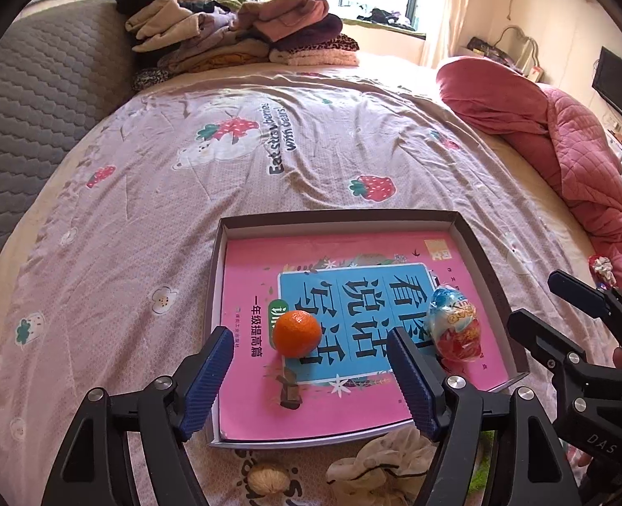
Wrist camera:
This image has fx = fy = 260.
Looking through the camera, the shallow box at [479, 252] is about 26.8 cm away.
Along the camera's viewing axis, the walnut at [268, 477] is 12.9 cm out.
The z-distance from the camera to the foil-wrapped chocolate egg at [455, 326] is 18.8 cm.
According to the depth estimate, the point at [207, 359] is 8.8 cm from the camera.
